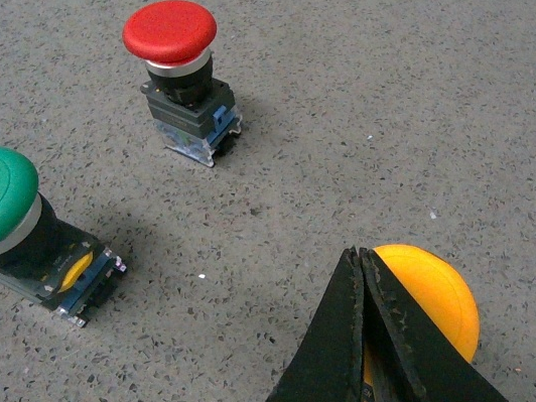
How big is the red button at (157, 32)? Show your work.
Real size ≈ 3.7 cm
Endpoints: (123, 32), (216, 32)
Apparent size = 216 - 123 = 93 px
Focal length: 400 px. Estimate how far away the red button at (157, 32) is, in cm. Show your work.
Depth = focal length × real size / apparent size = 400 × 3.7 / 93 = 15.9 cm
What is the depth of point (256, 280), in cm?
18.6
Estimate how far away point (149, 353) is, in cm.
16.6
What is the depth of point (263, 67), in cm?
27.3
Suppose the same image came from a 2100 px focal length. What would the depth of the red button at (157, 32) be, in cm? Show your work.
Depth = focal length × real size / apparent size = 2100 × 3.7 / 93 = 83.5 cm
